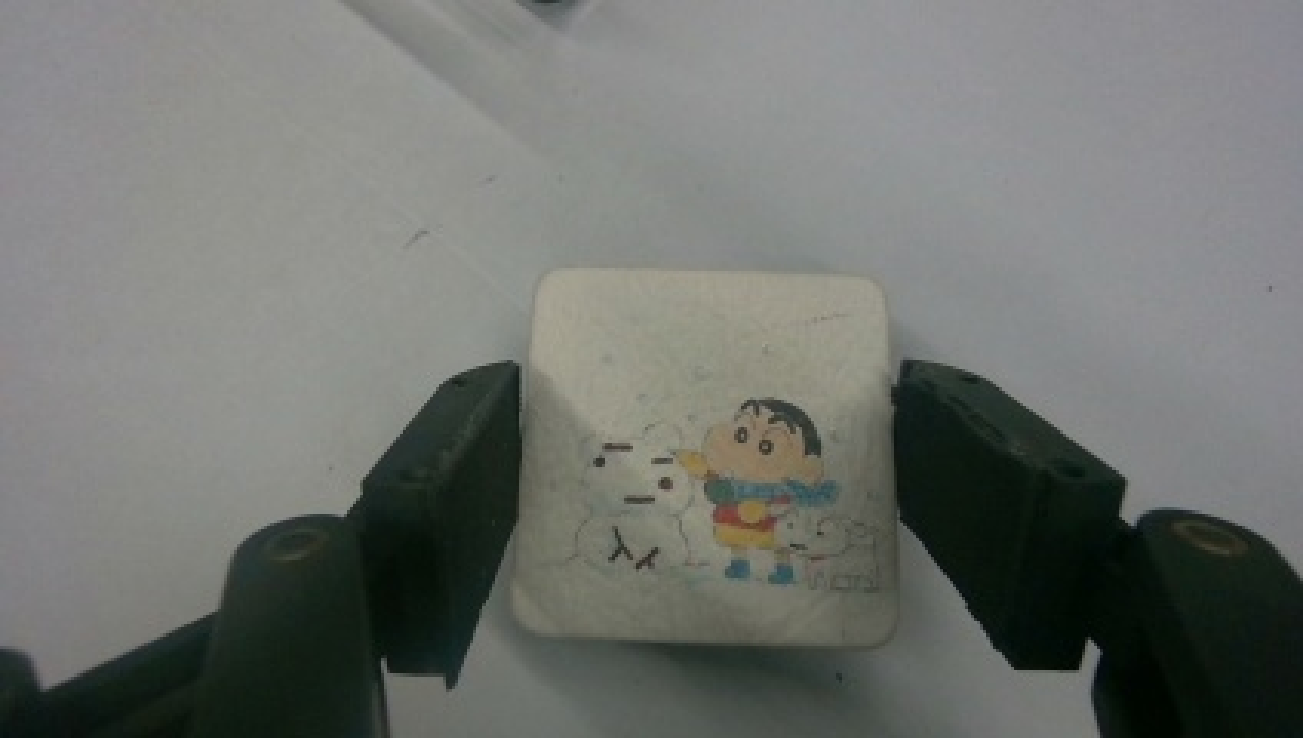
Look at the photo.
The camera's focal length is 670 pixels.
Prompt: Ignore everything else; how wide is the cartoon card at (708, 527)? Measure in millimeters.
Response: 50 millimeters

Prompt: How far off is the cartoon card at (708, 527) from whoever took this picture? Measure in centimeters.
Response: 8.9 centimeters

